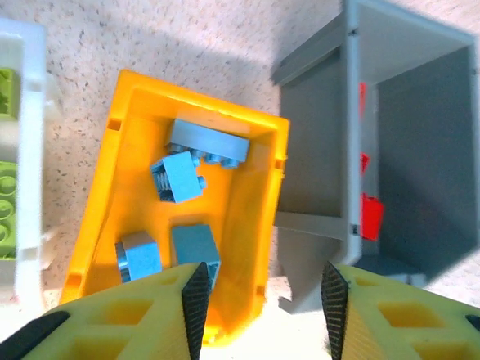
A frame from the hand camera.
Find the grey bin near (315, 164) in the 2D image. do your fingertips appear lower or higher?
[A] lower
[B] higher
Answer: A
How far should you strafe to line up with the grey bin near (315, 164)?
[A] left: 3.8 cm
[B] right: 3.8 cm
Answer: B
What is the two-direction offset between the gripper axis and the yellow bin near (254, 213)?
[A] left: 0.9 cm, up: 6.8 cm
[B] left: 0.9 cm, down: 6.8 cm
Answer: B
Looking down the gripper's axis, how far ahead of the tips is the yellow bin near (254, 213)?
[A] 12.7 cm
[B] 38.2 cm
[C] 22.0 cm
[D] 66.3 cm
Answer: A
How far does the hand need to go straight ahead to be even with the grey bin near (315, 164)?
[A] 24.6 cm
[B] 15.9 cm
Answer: B
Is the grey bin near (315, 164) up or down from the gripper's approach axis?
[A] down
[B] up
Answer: A
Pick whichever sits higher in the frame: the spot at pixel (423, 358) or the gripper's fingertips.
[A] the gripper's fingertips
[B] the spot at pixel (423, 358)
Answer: A
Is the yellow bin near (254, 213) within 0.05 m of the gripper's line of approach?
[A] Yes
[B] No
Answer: B
